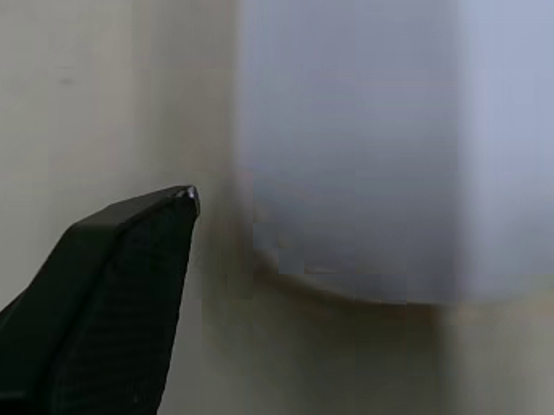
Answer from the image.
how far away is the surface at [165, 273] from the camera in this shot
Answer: roughly 85 mm
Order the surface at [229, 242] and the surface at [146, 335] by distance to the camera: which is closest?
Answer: the surface at [146, 335]
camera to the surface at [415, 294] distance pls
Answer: roughly 90 mm
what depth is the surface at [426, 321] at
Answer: roughly 103 mm
